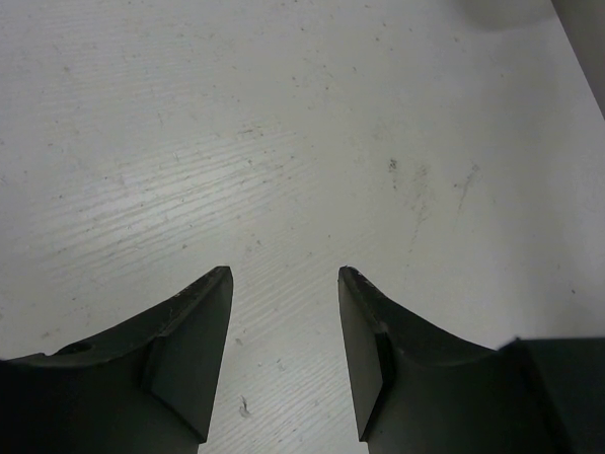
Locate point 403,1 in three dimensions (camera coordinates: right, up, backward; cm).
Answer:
(9.0, 20.1, -35.3)

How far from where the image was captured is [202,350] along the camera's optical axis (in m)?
0.11

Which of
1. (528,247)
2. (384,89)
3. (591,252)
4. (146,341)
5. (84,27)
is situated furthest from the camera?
(591,252)

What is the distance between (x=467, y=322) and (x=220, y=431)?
0.20 meters

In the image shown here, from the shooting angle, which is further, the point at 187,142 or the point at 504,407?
the point at 187,142

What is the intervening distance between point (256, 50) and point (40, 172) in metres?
0.15

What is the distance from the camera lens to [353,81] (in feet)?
0.99

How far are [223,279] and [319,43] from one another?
22.4cm

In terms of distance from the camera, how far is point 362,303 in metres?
0.10

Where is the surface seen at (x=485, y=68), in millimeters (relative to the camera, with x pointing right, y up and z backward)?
(183, 158, -396)

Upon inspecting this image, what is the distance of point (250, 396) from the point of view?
0.21m

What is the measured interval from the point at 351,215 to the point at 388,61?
144mm

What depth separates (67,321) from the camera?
0.18 meters

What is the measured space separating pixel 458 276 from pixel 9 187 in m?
0.30

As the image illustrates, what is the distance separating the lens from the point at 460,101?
14.28 inches

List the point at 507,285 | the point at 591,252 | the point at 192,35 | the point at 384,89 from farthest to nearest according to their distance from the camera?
the point at 591,252 → the point at 507,285 → the point at 384,89 → the point at 192,35

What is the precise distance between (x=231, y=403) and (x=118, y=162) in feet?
0.46

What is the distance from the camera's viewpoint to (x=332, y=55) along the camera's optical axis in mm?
297

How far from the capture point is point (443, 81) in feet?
1.17

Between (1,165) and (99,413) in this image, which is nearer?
(99,413)

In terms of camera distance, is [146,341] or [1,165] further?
[1,165]

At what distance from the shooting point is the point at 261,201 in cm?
24.3

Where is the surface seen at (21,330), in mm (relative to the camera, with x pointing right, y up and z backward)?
(-125, -46, -171)
